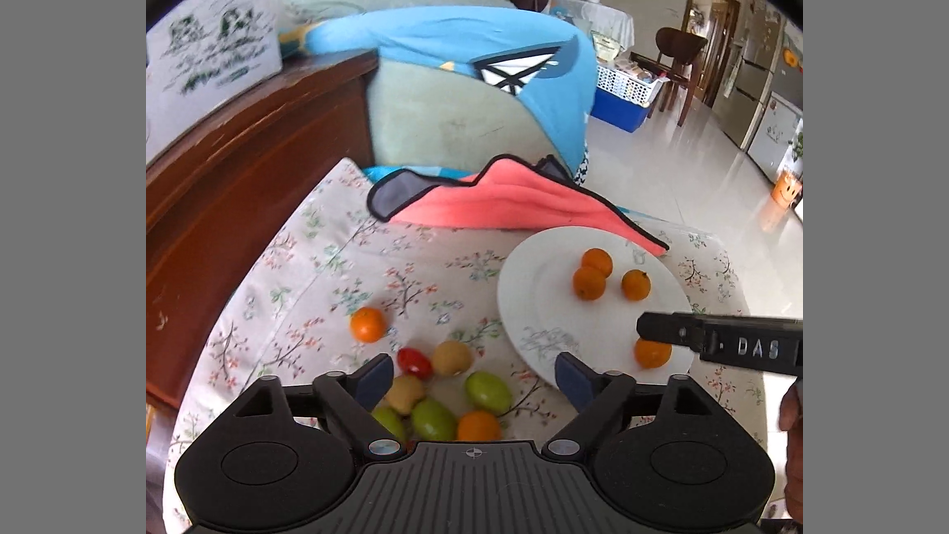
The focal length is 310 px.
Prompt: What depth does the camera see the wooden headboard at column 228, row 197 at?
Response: Approximately 0.199 m

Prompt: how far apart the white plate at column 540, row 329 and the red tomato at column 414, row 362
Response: Approximately 0.106 m

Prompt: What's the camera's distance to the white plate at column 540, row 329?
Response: Approximately 0.250 m

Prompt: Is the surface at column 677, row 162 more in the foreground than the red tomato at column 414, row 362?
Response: Nope

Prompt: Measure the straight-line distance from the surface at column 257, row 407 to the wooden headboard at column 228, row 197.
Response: Approximately 0.231 m

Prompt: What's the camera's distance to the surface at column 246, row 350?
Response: Approximately 0.218 m

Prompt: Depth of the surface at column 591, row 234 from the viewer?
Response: Approximately 0.323 m

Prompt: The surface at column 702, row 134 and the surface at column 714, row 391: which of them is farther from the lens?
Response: The surface at column 702, row 134

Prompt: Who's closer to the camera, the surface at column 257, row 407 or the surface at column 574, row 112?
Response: The surface at column 257, row 407

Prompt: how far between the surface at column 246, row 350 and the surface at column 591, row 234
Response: Approximately 0.372 m

